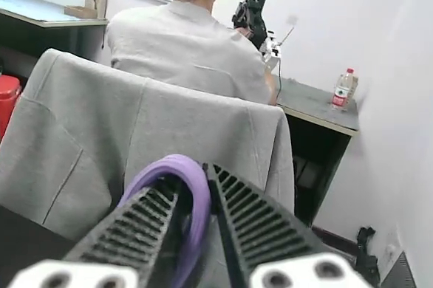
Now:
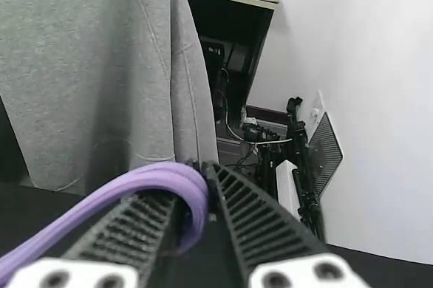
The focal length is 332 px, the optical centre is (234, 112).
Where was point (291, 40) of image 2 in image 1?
[367, 166]
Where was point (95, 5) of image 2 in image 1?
[218, 126]
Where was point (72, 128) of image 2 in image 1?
hidden
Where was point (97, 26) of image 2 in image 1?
[215, 141]
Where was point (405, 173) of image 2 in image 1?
out of view
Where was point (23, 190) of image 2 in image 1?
hidden
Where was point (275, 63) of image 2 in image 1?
[348, 187]
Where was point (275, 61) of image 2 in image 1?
[348, 185]
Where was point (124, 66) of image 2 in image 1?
hidden
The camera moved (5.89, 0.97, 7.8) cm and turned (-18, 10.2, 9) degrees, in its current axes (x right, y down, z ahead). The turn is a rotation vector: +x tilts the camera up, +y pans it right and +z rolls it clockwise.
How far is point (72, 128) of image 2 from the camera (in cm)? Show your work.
Same point in image 1: hidden, so can't triangulate
Depth ~ 57.5 cm
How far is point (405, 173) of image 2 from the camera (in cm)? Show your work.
Same point in image 1: out of view, so can't triangulate
Depth ~ 76.5 cm
